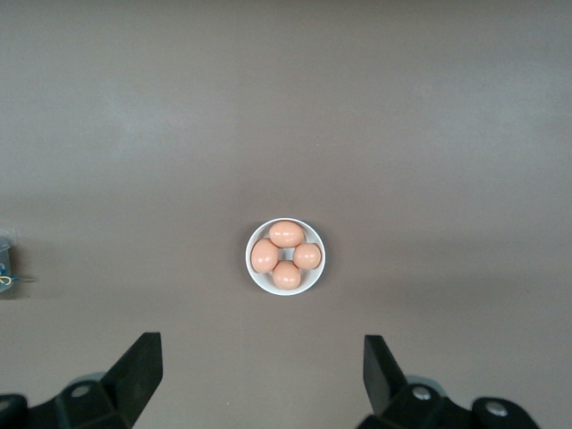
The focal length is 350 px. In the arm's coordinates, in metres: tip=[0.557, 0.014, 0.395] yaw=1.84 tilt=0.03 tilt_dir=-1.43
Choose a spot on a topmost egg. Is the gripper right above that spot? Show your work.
Topmost egg: at (287, 234)
Where the gripper would land: (286, 229)
Error right in the image ≈ 0.000 m
Error up in the image ≈ -0.006 m
Image right, in the arm's axes = (cos(yaw), sin(yaw)) = (cos(1.84), sin(1.84)) = (-0.266, 0.964)
Image up, in the arm's axes = (-sin(yaw), cos(yaw)) = (-0.964, -0.266)
Move = error right × image right + error up × image up = 0.000 × (-0.266, 0.964) + (-0.006) × (-0.964, -0.266) = (0.006, 0.002) m
New position = tip + move = (0.557, 0.014) + (0.006, 0.002) = (0.563, 0.016) m
Distance to move = √(0.006² + 0.002²) = 0.006 m
Lined up (within 0.02 m)? 0.006 < 0.02, so yes
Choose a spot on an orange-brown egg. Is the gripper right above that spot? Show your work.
Orange-brown egg: at (264, 252)
Where the gripper would land: (286, 229)
Error right in the image ≈ -0.033 m
Error up in the image ≈ -0.033 m
Image right, in the arm's axes = (cos(yaw), sin(yaw)) = (cos(1.84), sin(1.84)) = (-0.266, 0.964)
Image up, in the arm's axes = (-sin(yaw), cos(yaw)) = (-0.964, -0.266)
Move = error right × image right + error up × image up = -0.033 × (-0.266, 0.964) + (-0.033) × (-0.964, -0.266) = (0.041, -0.023) m
New position = tip + move = (0.557, 0.014) + (0.041, -0.023) = (0.598, -0.009) m
Distance to move = √(0.041² + (-0.023)²) = 0.047 m
Lined up (within 0.02 m)? 0.047 ≥ 0.02, so no
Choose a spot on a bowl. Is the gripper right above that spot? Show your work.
Bowl: at (310, 276)
Where the gripper would land: (286, 229)
Error right in the image ≈ 0.035 m
Error up in the image ≈ -0.076 m
Image right, in the arm's axes = (cos(yaw), sin(yaw)) = (cos(1.84), sin(1.84)) = (-0.266, 0.964)
Image up, in the arm's axes = (-sin(yaw), cos(yaw)) = (-0.964, -0.266)
Move = error right × image right + error up × image up = 0.035 × (-0.266, 0.964) + (-0.076) × (-0.964, -0.266) = (0.064, 0.054) m
New position = tip + move = (0.557, 0.014) + (0.064, 0.054) = (0.621, 0.068) m
Distance to move = √(0.064² + 0.054²) = 0.084 m
Lined up (within 0.02 m)? 0.084 ≥ 0.02, so no
